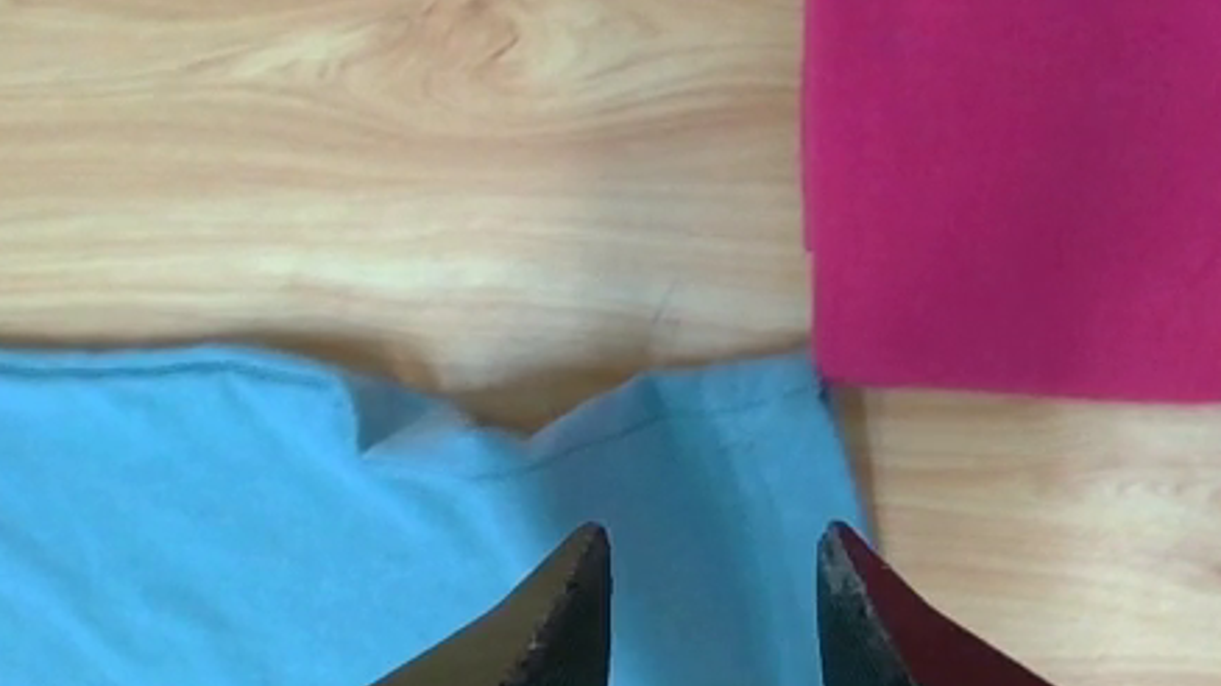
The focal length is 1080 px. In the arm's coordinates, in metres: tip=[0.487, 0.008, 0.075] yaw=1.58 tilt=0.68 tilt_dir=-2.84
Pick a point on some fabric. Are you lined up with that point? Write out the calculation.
Fabric: at (1219, 59)
Where the gripper would land if lowered vertically: (779, 466)
Gap right in the picture ~ 0.067 m
Gap up in the picture ~ 0.067 m
Picture right, in the arm's axes = (cos(yaw), sin(yaw)) = (cos(1.58), sin(1.58)) = (-0.009, 1.000)
Picture up, in the arm's axes = (-sin(yaw), cos(yaw)) = (-1.000, -0.009)
Move = gap right * picture right + gap up * picture up = 0.067 * (-0.009, 1.000) + 0.067 * (-1.000, -0.009) = (-0.068, 0.066) m
New position = tip + move = (0.487, 0.008) + (-0.068, 0.066) = (0.419, 0.074) m
Distance to move = sqrt((-0.068)**2 + 0.066**2) = 0.095 m
Lined up (within 0.02 m)? 0.095 >= 0.02, so no
